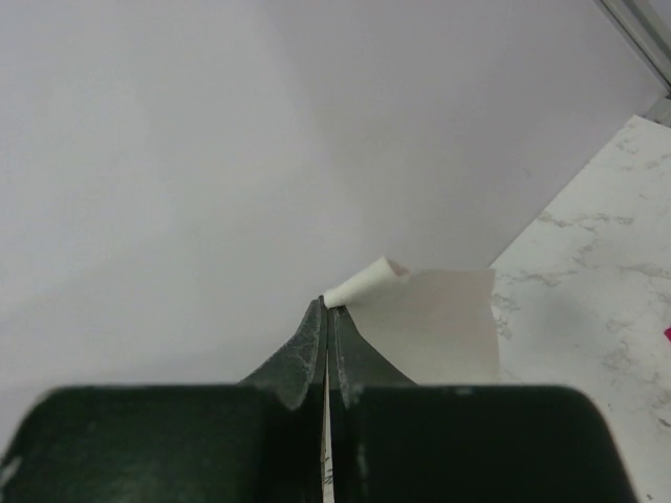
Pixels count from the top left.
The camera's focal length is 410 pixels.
Question: Checking: how far is the point at column 262, row 275 from my camera right now, in meters?
Answer: ~0.662m

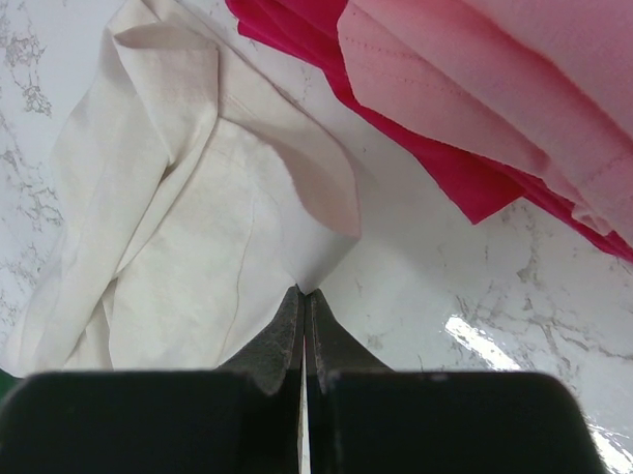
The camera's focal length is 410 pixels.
Question: Checking: how far is the point at column 125, row 182 from my camera right now, in meters?
Answer: ~0.234m

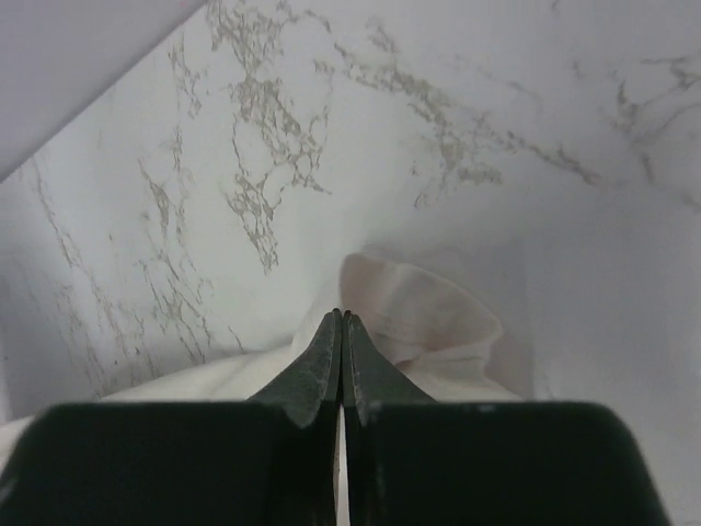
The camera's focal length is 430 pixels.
Question: Checking: how far is the point at column 581, row 184 from my camera right now, in meters?
Answer: ~0.130m

